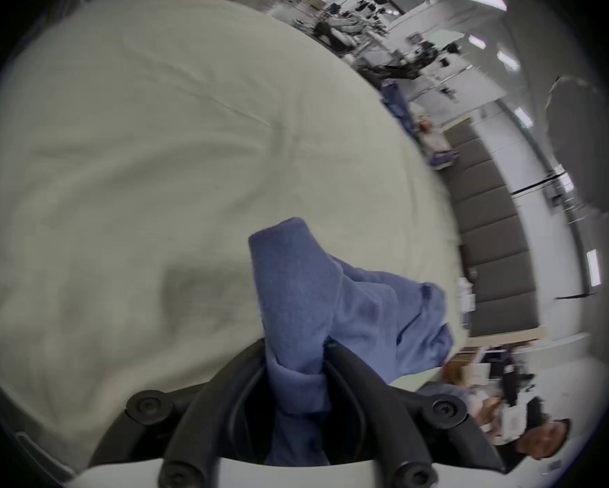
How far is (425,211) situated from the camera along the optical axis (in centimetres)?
48.9

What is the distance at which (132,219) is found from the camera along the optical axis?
0.11m

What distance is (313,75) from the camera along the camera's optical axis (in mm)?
353

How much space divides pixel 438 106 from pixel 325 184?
3.20m

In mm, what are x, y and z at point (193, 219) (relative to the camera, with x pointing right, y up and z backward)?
(-90, 20, -141)

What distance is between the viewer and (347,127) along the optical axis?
0.34 m

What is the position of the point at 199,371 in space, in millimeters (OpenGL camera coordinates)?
(-78, -96, -112)

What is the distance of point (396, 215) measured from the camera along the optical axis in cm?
35.0

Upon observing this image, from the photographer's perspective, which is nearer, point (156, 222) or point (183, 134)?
point (156, 222)

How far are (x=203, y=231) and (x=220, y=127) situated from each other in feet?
0.40

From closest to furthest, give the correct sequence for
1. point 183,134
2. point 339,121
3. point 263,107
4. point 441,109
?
point 183,134 → point 263,107 → point 339,121 → point 441,109

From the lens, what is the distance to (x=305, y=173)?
0.755 ft

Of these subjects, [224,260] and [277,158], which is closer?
[224,260]

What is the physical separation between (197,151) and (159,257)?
105mm

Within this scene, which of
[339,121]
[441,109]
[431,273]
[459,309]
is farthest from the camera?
[441,109]

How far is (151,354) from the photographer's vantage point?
0.09 m

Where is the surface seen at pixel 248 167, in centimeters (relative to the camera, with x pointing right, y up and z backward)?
(-5.6, 7.8, -18.5)

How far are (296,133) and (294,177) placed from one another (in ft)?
0.26

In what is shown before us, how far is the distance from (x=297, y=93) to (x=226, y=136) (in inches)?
7.84

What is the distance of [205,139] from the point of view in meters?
0.16

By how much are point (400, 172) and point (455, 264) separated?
0.42m

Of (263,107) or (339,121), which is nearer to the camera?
(263,107)

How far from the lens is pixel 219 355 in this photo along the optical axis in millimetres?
125
